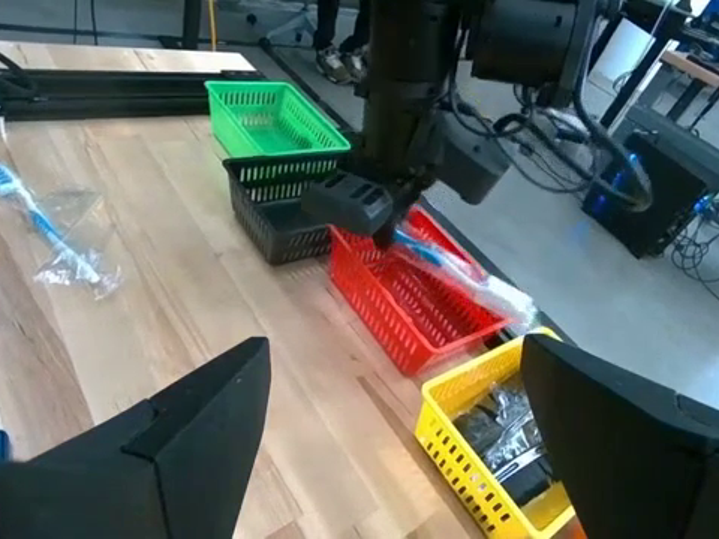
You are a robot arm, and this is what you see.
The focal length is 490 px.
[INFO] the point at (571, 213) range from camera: 278.5 centimetres
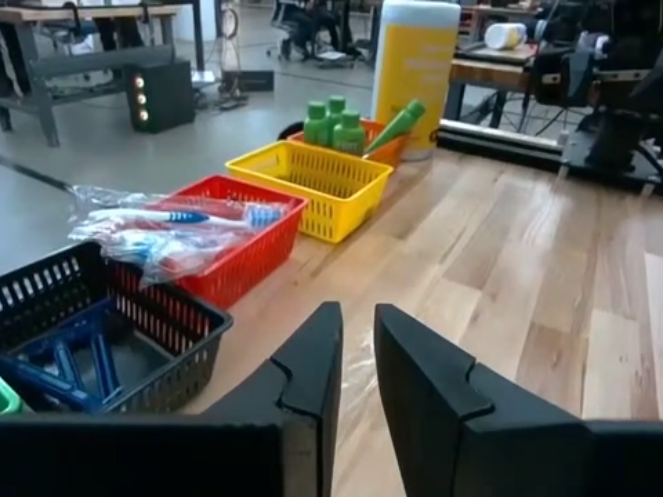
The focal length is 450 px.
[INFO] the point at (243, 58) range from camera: 452.5 centimetres
